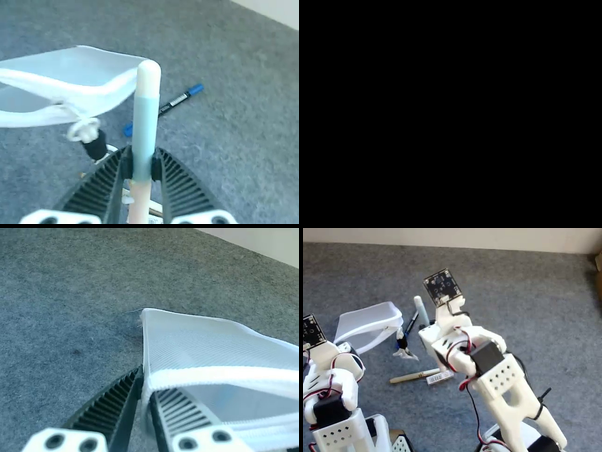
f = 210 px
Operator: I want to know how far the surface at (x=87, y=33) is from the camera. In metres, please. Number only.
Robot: 0.406
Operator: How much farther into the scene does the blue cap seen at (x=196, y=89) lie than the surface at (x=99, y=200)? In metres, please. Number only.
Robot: 0.251
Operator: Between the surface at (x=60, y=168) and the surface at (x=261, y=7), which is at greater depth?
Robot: surface at (x=261, y=7)
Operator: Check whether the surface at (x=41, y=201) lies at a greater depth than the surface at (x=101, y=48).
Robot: nope
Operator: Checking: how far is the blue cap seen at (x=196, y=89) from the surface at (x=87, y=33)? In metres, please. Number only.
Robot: 0.238
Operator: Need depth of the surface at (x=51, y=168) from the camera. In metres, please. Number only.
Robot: 0.294
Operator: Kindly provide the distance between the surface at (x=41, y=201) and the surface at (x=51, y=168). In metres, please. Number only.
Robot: 0.043
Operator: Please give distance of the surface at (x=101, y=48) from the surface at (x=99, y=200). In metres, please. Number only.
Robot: 0.348
